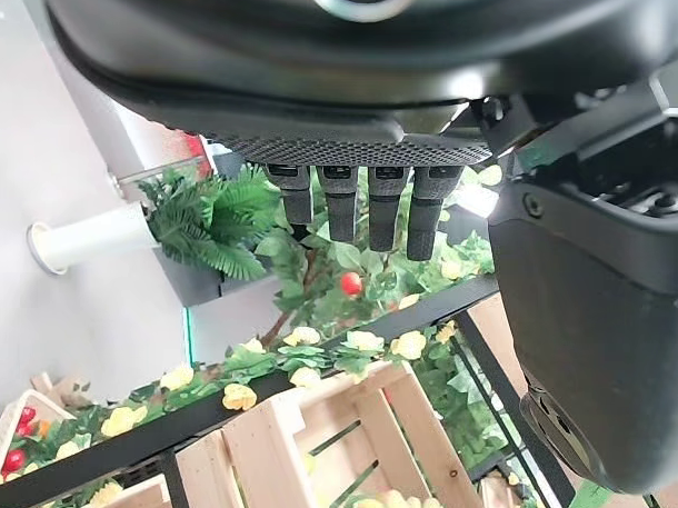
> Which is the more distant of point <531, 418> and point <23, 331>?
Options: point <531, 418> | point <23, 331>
point <23, 331>
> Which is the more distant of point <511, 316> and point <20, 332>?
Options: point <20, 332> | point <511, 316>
point <20, 332>
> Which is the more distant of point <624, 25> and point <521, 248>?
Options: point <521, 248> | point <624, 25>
point <521, 248>
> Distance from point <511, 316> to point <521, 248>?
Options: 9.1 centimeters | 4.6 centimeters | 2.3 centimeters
2.3 centimeters
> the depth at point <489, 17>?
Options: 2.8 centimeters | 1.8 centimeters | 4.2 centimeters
4.2 centimeters
